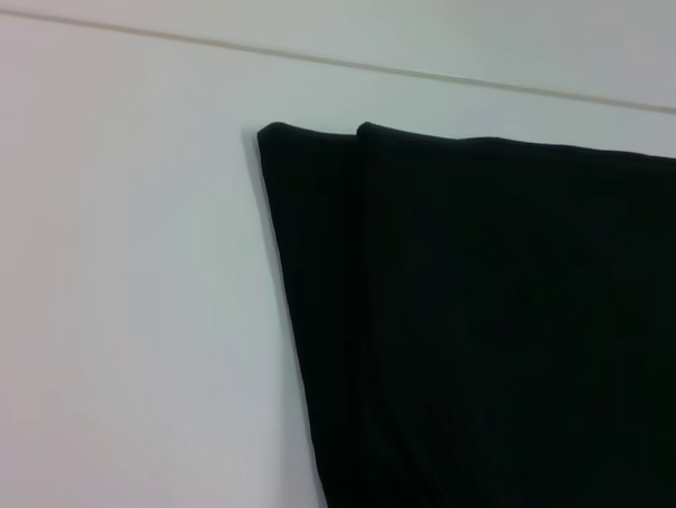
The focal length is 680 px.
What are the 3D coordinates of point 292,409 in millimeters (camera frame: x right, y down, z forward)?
(-15, 51, 225)

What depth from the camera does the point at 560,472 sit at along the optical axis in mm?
248

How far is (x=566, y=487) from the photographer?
0.246 metres

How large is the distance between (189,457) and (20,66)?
165 mm

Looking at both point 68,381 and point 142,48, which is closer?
point 68,381

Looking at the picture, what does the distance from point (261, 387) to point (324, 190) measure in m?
0.091

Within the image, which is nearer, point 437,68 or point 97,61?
point 97,61

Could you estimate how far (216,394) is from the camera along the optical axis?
218 millimetres

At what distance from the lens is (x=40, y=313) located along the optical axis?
0.213 meters

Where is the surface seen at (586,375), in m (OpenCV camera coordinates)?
(0.100, 0.049, 0.276)

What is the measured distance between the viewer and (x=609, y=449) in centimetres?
26.0

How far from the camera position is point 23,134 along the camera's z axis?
0.247 m

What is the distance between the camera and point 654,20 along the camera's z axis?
48.5 cm

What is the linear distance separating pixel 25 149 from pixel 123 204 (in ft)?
0.130

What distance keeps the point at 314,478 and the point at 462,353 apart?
7.4 cm

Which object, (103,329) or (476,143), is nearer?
(103,329)

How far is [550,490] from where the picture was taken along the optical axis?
0.243 metres

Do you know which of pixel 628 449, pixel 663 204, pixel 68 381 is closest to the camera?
pixel 68 381

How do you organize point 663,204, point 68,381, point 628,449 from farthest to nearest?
point 663,204, point 628,449, point 68,381

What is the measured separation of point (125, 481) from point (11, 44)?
0.584 ft

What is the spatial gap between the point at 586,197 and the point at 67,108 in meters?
0.240

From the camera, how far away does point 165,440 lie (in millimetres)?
204

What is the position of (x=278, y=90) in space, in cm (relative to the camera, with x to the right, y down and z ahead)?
(-2.7, -7.4, 30.7)
